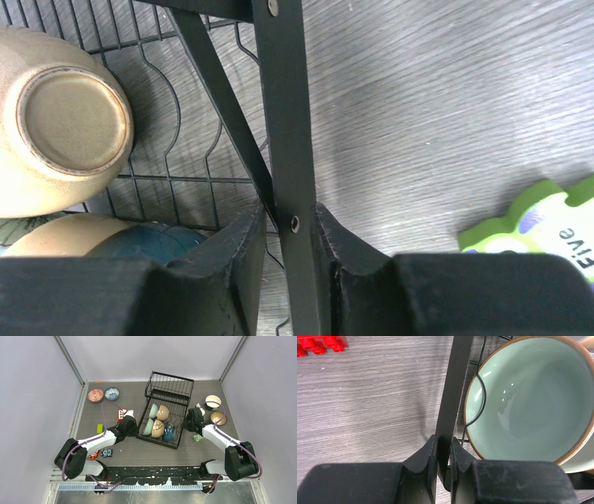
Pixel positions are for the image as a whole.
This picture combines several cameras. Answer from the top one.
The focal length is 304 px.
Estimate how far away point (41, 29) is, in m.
0.25
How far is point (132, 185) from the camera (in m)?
0.26
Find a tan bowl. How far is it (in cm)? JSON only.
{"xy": [63, 133], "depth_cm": 17.1}
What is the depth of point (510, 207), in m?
0.15
